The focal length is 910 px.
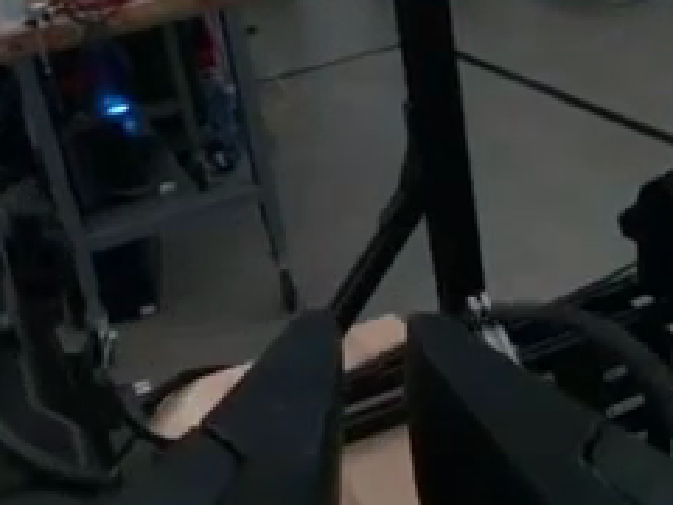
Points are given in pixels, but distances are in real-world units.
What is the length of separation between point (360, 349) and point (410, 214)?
25.1cm

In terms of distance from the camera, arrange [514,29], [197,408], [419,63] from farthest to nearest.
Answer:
[514,29]
[197,408]
[419,63]

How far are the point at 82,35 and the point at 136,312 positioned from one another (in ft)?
3.476

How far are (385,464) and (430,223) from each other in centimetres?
22.4

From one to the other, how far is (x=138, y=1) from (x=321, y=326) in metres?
2.791

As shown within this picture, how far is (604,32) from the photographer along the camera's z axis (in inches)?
215.40

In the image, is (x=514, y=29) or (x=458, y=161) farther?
(x=514, y=29)

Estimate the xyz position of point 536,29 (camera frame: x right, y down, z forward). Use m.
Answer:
(1.254, -1.407, 5.710)

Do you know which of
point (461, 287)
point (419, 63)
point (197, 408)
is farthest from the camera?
point (197, 408)

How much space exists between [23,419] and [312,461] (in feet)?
1.011

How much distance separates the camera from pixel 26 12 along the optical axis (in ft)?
8.431

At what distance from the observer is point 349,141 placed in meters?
4.480

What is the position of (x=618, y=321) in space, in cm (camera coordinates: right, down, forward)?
(29.1, 7.0, 96.3)

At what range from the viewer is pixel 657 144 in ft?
12.598

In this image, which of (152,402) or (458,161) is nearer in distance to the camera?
(458,161)

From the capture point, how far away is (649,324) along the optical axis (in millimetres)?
966

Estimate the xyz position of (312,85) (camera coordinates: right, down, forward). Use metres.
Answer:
(-0.148, -0.995, 5.365)

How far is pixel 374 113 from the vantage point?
484.4 centimetres

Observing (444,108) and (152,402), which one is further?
(152,402)

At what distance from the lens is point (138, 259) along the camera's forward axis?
3.338 meters

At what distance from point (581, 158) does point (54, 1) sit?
2.227 metres

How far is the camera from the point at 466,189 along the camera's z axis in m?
0.811

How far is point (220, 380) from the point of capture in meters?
1.002
